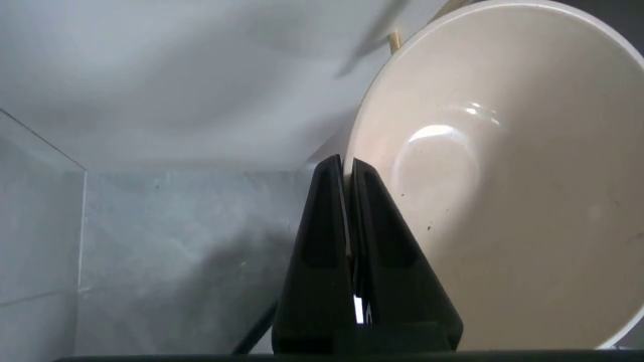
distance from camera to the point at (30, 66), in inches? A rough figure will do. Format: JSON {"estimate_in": 11}
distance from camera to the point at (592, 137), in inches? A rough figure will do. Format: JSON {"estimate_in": 6}
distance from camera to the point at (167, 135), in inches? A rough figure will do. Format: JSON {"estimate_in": 18}
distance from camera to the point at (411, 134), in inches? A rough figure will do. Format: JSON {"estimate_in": 7}
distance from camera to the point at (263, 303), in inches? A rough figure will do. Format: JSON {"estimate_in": 29}
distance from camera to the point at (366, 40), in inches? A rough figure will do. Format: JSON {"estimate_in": 11}
